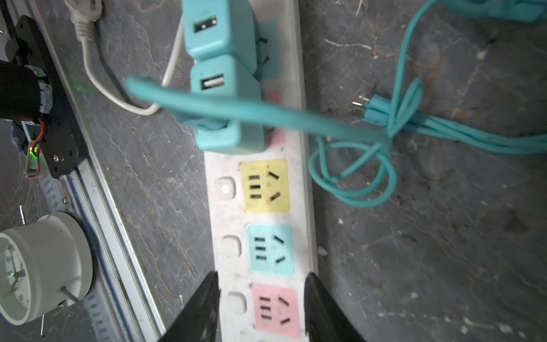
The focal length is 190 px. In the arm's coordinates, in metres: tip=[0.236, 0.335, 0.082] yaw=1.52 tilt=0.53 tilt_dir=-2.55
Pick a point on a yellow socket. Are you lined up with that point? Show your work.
Yellow socket: pixel (266, 186)
Spot straight below the gripper: (279, 245)
Offset right in the picture ~ -0.009 m
Offset up in the picture ~ 0.039 m
Picture right, in the arm's axes = (cos(yaw), sin(yaw)) = (cos(1.52), sin(1.52)) = (0.051, 0.999)
Picture up, in the arm's axes = (-sin(yaw), cos(yaw)) = (-0.999, 0.051)
Move = offset right * picture right + offset up * picture up = -0.009 * (0.051, 0.999) + 0.039 * (-0.999, 0.051) = (-0.039, -0.007) m
Goal = tip + move = (0.236, 0.335) + (-0.039, -0.007) = (0.197, 0.328) m
Length of the move = sqrt((-0.039)**2 + (-0.007)**2) = 0.040 m
Lined up (within 0.02 m)? 0.040 >= 0.02, so no
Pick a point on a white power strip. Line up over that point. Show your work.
White power strip: pixel (298, 213)
Spot straight below the gripper: (279, 245)
Offset right in the picture ~ 0.013 m
Offset up in the picture ~ 0.023 m
Picture right, in the arm's axes = (cos(yaw), sin(yaw)) = (cos(1.52), sin(1.52)) = (0.051, 0.999)
Picture up, in the arm's axes = (-sin(yaw), cos(yaw)) = (-0.999, 0.051)
Move = offset right * picture right + offset up * picture up = 0.013 * (0.051, 0.999) + 0.023 * (-0.999, 0.051) = (-0.022, 0.014) m
Goal = tip + move = (0.236, 0.335) + (-0.022, 0.014) = (0.214, 0.349) m
Length of the move = sqrt((-0.022)**2 + 0.014**2) = 0.026 m
Lined up to begin with (within 0.02 m)? 0.026 >= 0.02, so no
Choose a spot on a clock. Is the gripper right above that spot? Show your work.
Clock: pixel (36, 266)
Spot straight below the gripper: (279, 245)
Offset right in the picture ~ -0.263 m
Offset up in the picture ~ -0.050 m
Picture right, in the arm's axes = (cos(yaw), sin(yaw)) = (cos(1.52), sin(1.52)) = (0.051, 0.999)
Picture up, in the arm's axes = (-sin(yaw), cos(yaw)) = (-0.999, 0.051)
Move = offset right * picture right + offset up * picture up = -0.263 * (0.051, 0.999) + (-0.050) * (-0.999, 0.051) = (0.037, -0.265) m
Goal = tip + move = (0.236, 0.335) + (0.037, -0.265) = (0.273, 0.070) m
Length of the move = sqrt(0.037**2 + (-0.265)**2) = 0.268 m
Lined up (within 0.02 m)? 0.268 >= 0.02, so no
